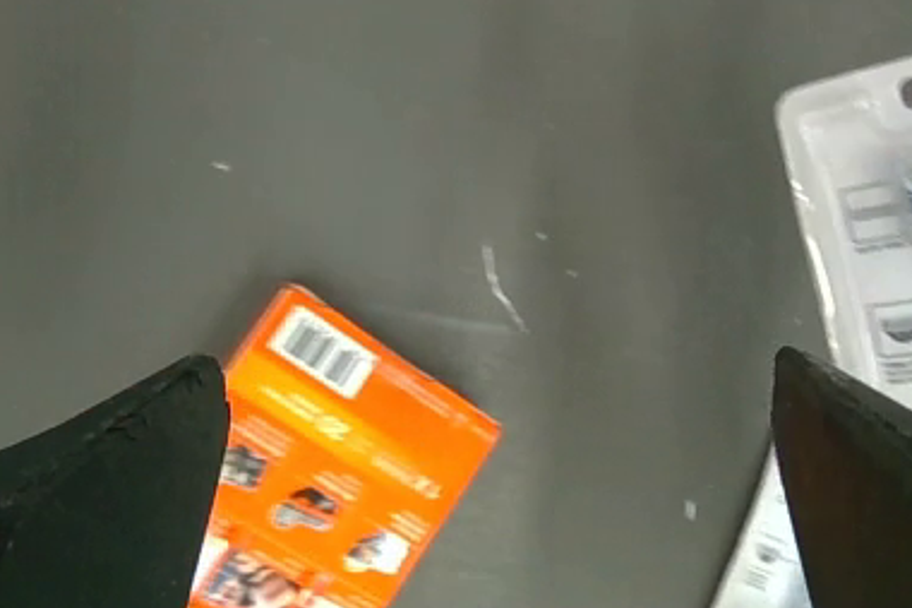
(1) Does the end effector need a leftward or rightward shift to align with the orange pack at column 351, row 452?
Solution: Looks like left.
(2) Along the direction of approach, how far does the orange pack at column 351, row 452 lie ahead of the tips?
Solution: 83 mm from the fingertips.
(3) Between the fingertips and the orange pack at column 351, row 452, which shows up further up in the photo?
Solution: The fingertips are further up in the photo.
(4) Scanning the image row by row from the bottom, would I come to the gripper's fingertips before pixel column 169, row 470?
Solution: No.
